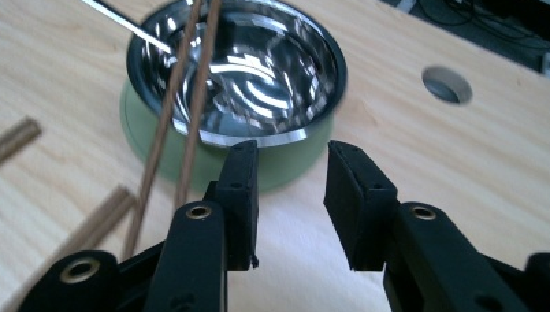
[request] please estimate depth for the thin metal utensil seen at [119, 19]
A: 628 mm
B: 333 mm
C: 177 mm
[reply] C
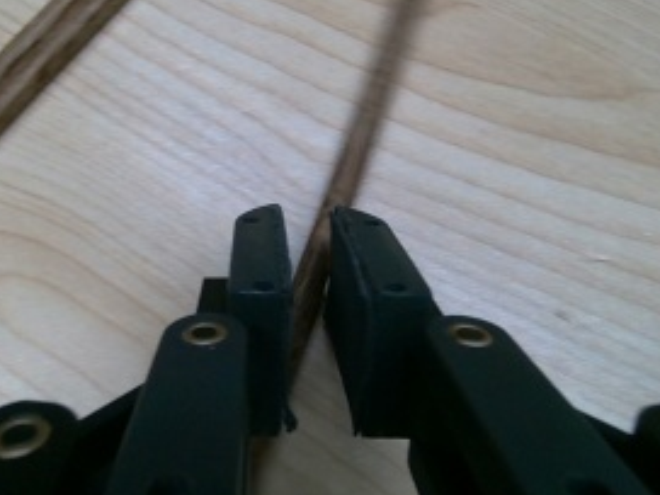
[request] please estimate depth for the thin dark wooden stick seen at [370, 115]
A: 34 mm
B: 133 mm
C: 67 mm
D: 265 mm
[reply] B
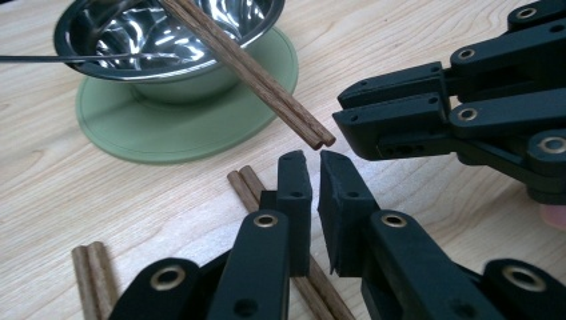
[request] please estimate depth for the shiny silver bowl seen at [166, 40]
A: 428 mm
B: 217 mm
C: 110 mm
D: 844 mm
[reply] B
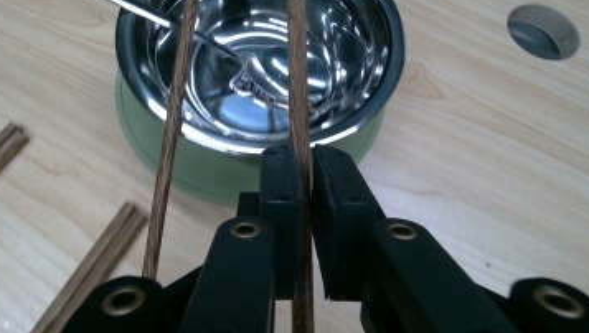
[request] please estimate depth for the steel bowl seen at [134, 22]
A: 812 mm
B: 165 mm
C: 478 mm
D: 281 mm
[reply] B
